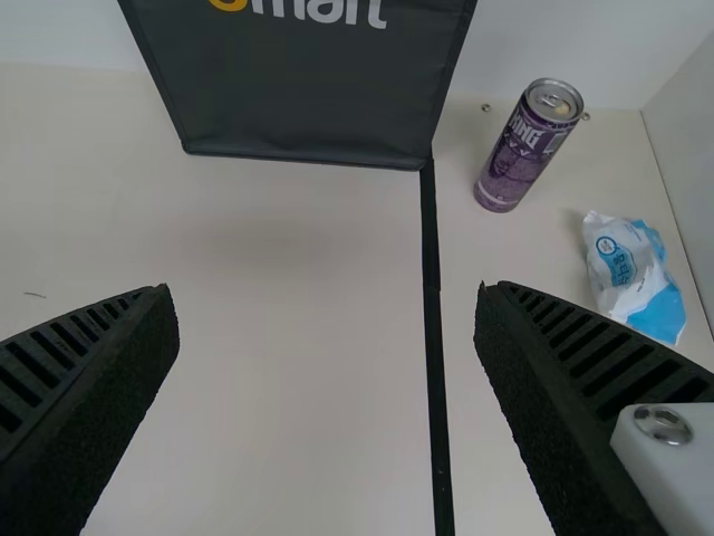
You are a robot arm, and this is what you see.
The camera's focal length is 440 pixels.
Checking pixel (399, 134) against pixel (180, 444), the one with less depth is pixel (180, 444).
The distance between the camera and pixel (36, 144) comes out to 519 millimetres.
The scene depth at pixel (549, 223) is 524 millimetres.
A straight line from pixel (36, 144) to pixel (143, 121) would be 125 millimetres long.
In camera coordinates, pixel (433, 34) has a depth of 380 millimetres.
The z-distance from the camera to pixel (438, 163) is 549 millimetres.
In this image, the depth of pixel (143, 121) is roughly 544 millimetres.
